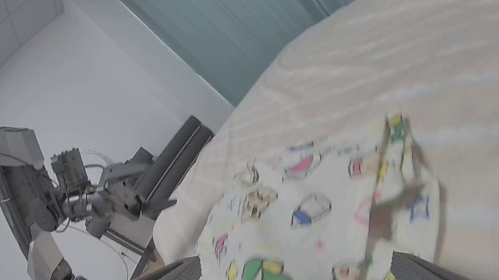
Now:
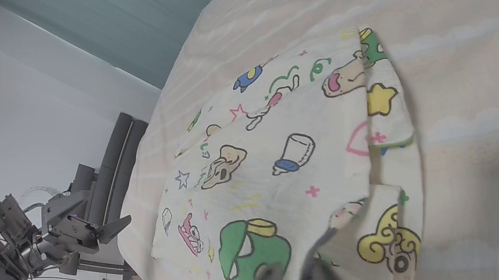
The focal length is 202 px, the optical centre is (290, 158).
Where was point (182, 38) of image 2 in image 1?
[263, 66]
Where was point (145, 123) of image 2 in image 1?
[211, 132]
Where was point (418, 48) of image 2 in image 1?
[465, 135]
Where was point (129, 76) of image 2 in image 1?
[207, 86]
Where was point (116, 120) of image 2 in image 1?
[185, 120]
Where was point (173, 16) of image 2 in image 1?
[259, 45]
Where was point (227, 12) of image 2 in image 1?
[309, 56]
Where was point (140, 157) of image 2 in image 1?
[200, 161]
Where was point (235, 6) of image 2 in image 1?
[317, 52]
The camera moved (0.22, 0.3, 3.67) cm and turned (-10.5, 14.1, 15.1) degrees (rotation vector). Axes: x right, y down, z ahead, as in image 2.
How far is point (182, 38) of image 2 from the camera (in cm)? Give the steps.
Same point in image 1: (263, 66)
Lens distortion: too large to triangulate
Depth by eye ≈ 150.2 cm
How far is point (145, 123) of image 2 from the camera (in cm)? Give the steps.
Same point in image 1: (211, 132)
Lens distortion: too large to triangulate
Depth by eye ≈ 185.1 cm
